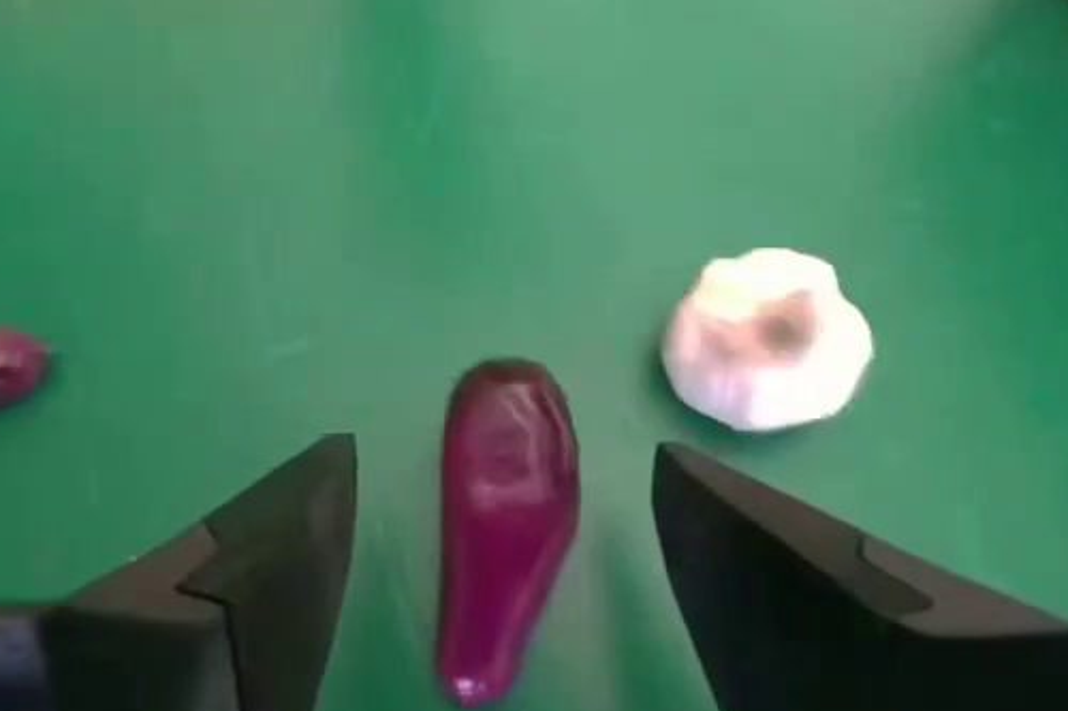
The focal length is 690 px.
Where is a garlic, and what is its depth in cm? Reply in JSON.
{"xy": [767, 340], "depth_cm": 11.8}
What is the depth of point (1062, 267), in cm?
14.7
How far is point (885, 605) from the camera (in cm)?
6.1
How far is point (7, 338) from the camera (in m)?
0.144
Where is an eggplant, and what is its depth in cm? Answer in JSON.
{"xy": [505, 517], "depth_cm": 11.4}
